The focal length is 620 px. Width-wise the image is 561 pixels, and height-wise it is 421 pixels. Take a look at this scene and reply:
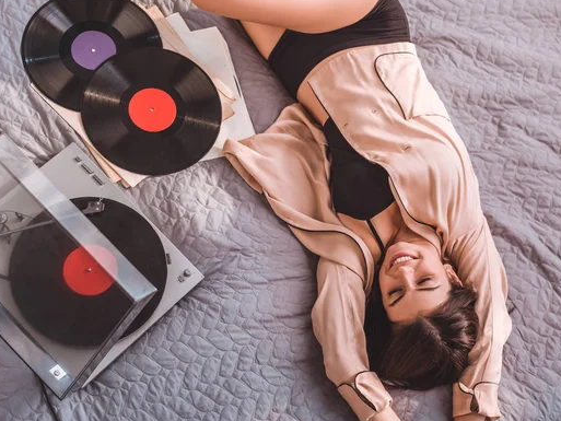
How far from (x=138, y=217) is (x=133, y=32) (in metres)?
0.43

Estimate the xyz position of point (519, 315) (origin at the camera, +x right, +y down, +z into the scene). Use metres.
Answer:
(0.50, 0.22, 1.30)

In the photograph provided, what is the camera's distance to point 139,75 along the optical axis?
4.09 feet

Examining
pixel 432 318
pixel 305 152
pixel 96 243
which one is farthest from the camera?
pixel 305 152

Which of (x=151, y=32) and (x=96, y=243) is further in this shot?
(x=151, y=32)

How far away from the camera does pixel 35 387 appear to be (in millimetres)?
1069

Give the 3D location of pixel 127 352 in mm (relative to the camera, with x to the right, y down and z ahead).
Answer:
(-280, 260, 1129)

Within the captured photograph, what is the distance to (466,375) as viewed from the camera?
118 centimetres

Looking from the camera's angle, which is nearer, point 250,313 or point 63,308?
point 63,308

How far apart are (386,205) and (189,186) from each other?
0.40 meters

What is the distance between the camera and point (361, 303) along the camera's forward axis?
121 centimetres

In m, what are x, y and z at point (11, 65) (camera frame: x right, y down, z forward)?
(-0.54, -0.29, 1.24)

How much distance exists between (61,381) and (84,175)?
399 mm

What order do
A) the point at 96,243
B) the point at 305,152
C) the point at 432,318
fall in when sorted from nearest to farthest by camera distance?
the point at 96,243 → the point at 432,318 → the point at 305,152

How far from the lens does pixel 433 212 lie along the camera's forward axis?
3.96ft

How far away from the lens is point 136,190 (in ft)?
4.07

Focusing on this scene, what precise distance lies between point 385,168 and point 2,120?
0.76 metres

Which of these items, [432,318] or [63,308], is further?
[432,318]

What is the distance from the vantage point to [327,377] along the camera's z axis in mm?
1192

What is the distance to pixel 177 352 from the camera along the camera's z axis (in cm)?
114

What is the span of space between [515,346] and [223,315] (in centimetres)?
60

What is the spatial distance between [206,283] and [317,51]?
543mm

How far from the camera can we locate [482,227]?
128 cm
